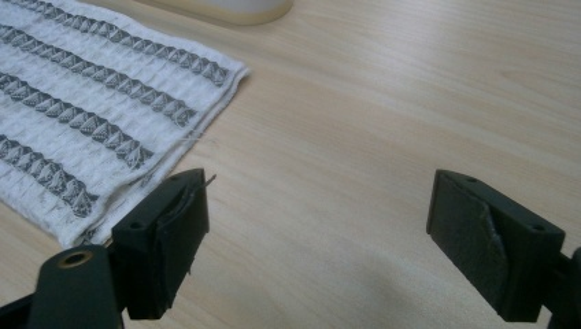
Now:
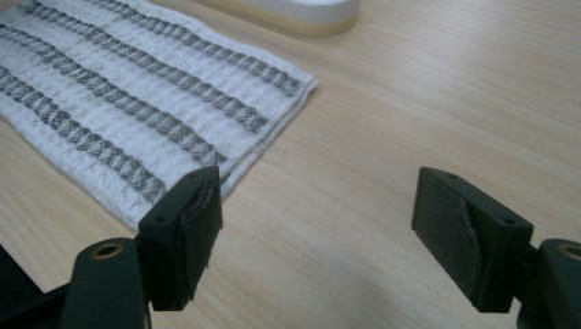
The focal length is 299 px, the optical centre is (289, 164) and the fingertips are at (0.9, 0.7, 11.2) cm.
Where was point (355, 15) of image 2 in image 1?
[289, 1]
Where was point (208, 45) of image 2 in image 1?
[138, 41]
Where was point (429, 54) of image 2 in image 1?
[377, 39]
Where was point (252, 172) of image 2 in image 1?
[181, 165]
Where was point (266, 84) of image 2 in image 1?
[196, 76]
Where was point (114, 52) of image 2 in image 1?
[35, 54]
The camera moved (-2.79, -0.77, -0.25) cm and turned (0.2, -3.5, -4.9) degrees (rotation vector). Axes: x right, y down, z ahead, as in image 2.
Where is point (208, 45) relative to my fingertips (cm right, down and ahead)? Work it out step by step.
Match in image 1: (138, 41)
Lens distortion: small
Without the rotation = (138, 41) rotated by (-0.2, 3.5, 4.9) degrees = (171, 34)
Parallax in x = 171 - 208 = -37 px
Pixels from centre = 171 - 289 = -118 px
Depth = (focal length * move right - pixels from centre * move ahead) / parallax = (299 * (-2.79) - (-118) * (-0.25)) / (-37) = (-834.21 - 29.5) / (-37) = -863.71 / (-37) = 23.3 cm
Right of the camera = (x - centre x) * depth / focal length = (208 - 289) * 23.3 / 299 = -6.3 cm
Down from the camera = (y - centre y) * depth / focal length = (45 - 164) * 23.3 / 299 = -9.3 cm
From the fingertips = (right, down, depth) - fingertips = (-6.3, -9.3, 23.3) - (0.9, 0.7, 11.2) = (-7.2, -10.0, 12.1) cm
If I closed now, would that point be between the fingertips? no
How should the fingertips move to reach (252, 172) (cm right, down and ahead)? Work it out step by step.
Match in image 1: (181, 165)
Lens distortion: small
Without the rotation = (181, 165) rotated by (-0.2, 3.5, 4.9) degrees = (201, 158)
Parallax in x = 201 - 252 = -51 px
Pixels from centre = 201 - 289 = -88 px
Depth = (focal length * move right - pixels from centre * move ahead) / parallax = (299 * (-2.79) - (-88) * (-0.25)) / (-51) = (-834.21 - 22) / (-51) = -856.21 / (-51) = 16.8 cm
Right of the camera = (x - centre x) * depth / focal length = (252 - 289) * 16.8 / 299 = -2.1 cm
Down from the camera = (y - centre y) * depth / focal length = (172 - 164) * 16.8 / 299 = 0.4 cm
From the fingertips = (right, down, depth) - fingertips = (-2.1, 0.4, 16.8) - (0.9, 0.7, 11.2) = (-3.0, -0.3, 5.6) cm
If I closed now, would that point be between the fingertips? no
